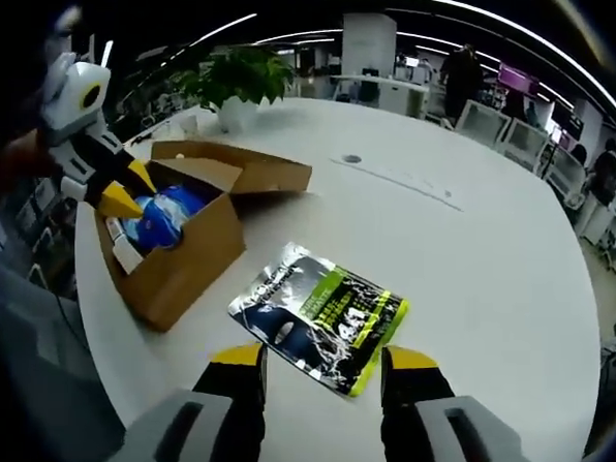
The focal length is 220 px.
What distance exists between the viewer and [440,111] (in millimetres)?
2116

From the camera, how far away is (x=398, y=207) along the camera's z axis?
0.33m

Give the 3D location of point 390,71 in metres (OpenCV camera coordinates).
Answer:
(1.876, -3.887, 3.969)

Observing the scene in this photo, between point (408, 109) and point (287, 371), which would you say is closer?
point (287, 371)

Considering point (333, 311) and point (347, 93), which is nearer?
point (333, 311)

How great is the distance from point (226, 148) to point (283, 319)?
0.37 m

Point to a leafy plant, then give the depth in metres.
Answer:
(235, 78), 0.500 metres

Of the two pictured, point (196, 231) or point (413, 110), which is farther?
point (413, 110)

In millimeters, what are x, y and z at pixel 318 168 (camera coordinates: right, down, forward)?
(21, -123, 423)

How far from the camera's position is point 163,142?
14.11 inches

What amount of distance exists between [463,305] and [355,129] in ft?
1.88

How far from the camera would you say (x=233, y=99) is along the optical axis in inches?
22.34

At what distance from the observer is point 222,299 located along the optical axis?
8.93 inches

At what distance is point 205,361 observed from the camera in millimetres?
174

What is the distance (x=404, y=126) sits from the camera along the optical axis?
66.7 cm

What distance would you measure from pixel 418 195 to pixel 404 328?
0.25m

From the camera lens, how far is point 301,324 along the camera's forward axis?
20.0cm

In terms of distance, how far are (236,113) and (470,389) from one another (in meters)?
0.83
